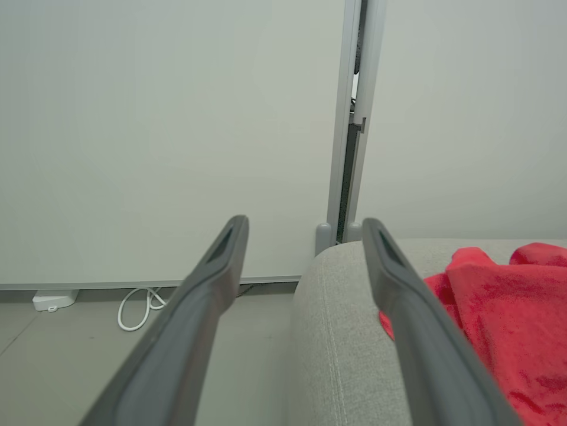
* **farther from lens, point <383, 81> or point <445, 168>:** point <445, 168>
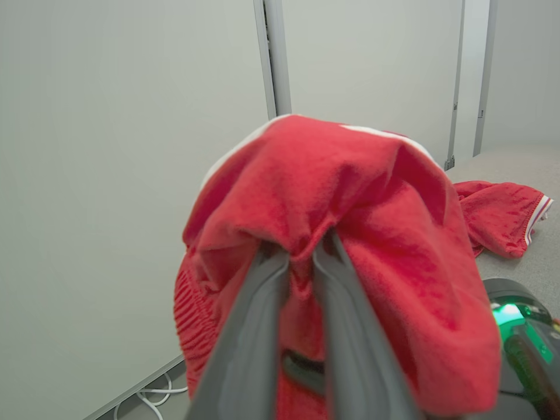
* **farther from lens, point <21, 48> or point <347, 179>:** point <21, 48>
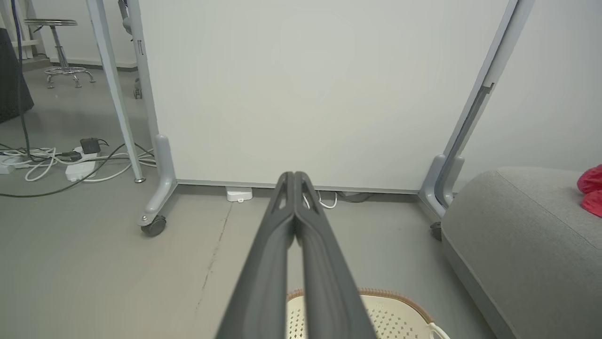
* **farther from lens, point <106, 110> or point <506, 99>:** point <106, 110>
